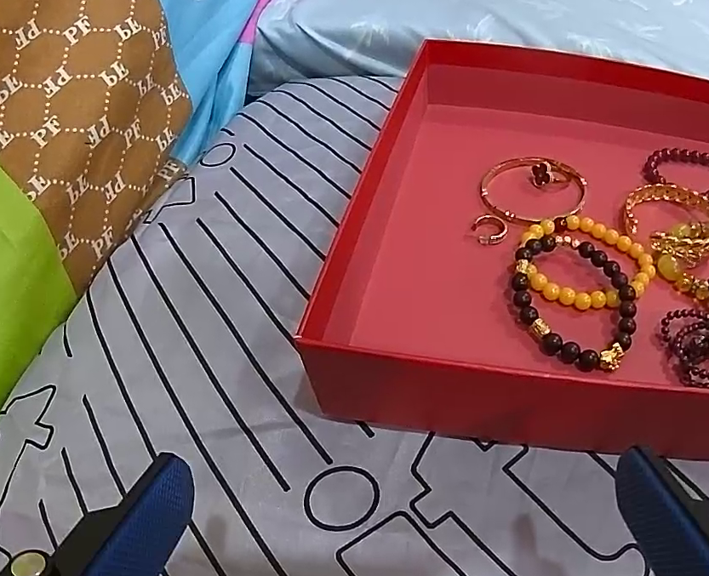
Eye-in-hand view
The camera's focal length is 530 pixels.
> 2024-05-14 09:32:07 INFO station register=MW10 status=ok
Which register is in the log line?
MW10
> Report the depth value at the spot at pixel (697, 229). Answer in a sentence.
Its depth is about 9.2 inches.
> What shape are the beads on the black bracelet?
The beads on the black bracelet are round.
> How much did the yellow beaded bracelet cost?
The photo can't show what the yellow beaded bracelet cost.
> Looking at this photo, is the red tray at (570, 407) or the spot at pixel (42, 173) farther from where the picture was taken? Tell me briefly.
the spot at pixel (42, 173)
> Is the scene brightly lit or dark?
The scene is brightly lit, so the objects are easy to see.
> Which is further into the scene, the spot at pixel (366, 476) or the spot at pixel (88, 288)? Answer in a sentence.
The spot at pixel (88, 288), it's more distant.
